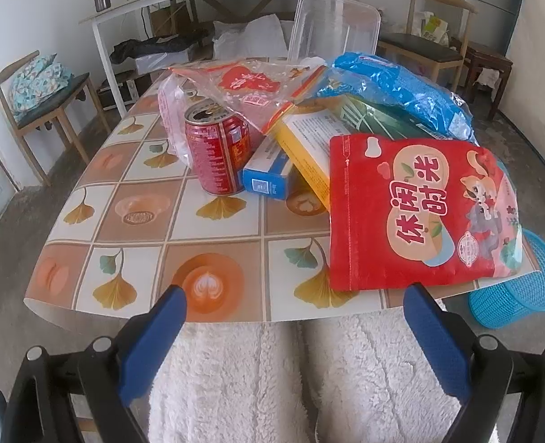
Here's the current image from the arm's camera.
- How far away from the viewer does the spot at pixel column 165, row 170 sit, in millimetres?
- About 345 mm.
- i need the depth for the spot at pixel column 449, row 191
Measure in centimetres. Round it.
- About 21 cm.
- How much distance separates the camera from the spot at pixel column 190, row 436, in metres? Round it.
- About 0.16 m.
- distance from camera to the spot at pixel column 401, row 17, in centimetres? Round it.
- About 170 cm.
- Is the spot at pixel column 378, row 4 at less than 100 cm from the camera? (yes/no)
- No.
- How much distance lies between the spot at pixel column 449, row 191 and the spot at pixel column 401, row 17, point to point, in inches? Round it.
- About 97 in.
